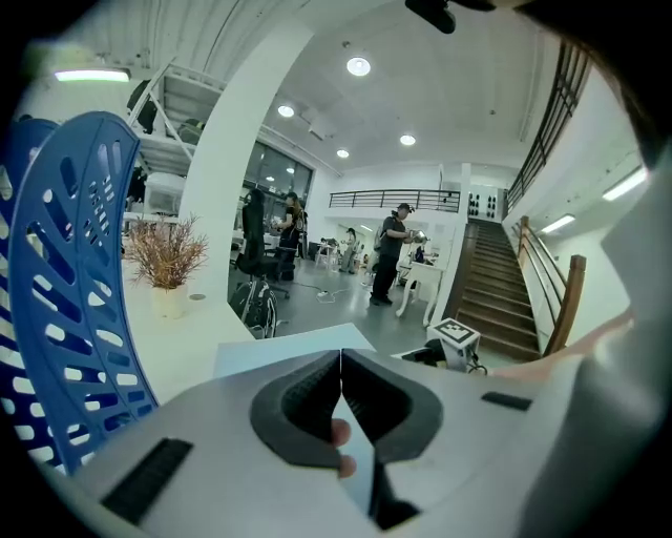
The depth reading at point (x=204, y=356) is 0.24m.
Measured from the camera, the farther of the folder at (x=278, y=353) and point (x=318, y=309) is point (x=318, y=309).
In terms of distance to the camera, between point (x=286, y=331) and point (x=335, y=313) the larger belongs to point (x=335, y=313).
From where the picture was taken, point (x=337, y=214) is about 6.86m away.
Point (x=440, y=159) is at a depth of 4.67m.
